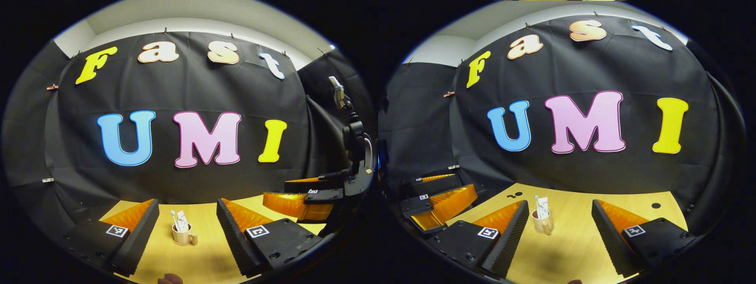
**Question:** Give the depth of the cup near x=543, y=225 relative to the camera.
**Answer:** 395 millimeters from the camera.

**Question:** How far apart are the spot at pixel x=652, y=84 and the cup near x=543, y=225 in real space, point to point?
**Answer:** Somewhere around 832 millimeters.

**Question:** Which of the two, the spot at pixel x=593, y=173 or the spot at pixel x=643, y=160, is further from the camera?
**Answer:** The spot at pixel x=593, y=173, it's more distant.

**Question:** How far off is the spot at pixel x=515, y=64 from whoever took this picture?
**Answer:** I'd estimate 541 millimeters.

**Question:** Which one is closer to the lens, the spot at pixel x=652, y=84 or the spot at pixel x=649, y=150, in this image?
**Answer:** The spot at pixel x=652, y=84 is closer.

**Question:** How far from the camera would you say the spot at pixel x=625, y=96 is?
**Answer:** The camera is 490 millimeters from the spot at pixel x=625, y=96.

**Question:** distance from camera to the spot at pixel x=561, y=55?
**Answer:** 493 millimeters, roughly.

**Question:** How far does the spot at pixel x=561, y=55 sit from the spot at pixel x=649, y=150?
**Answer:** It comes to 685 millimeters.

